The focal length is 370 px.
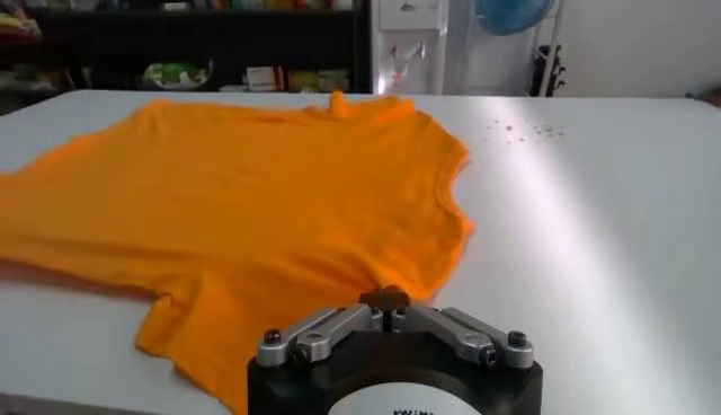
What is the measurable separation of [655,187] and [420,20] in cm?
125.7

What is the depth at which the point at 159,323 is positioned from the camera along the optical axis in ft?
0.845

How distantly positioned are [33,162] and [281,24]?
1.610 meters

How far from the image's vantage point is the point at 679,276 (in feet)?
0.936

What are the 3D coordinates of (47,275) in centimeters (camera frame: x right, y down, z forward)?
(-26.6, 5.6, 30.6)

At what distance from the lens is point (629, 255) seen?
1.011 feet

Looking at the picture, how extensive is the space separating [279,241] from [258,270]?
0.040 meters

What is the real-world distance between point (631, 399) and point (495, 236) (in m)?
0.156

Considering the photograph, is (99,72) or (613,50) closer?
(613,50)

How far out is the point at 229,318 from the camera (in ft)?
0.864

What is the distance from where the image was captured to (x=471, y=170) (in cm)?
43.9

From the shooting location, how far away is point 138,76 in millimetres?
1939

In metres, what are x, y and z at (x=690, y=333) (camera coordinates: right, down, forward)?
(0.216, 0.082, 0.243)

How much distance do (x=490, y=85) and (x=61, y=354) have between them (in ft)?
6.446

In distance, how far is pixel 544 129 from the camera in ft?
1.760

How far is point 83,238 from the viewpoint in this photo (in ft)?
1.119

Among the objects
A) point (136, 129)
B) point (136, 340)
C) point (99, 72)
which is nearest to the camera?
point (136, 340)

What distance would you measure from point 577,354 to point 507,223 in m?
0.140

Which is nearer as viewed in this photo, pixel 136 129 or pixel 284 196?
pixel 284 196

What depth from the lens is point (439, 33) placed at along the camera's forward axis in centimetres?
146.8

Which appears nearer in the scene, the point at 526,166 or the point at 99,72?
the point at 526,166

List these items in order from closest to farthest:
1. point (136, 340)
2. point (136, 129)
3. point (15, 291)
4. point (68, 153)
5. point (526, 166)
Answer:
point (136, 340), point (15, 291), point (526, 166), point (68, 153), point (136, 129)

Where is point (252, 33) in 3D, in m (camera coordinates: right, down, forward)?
(-0.572, -0.898, 1.877)
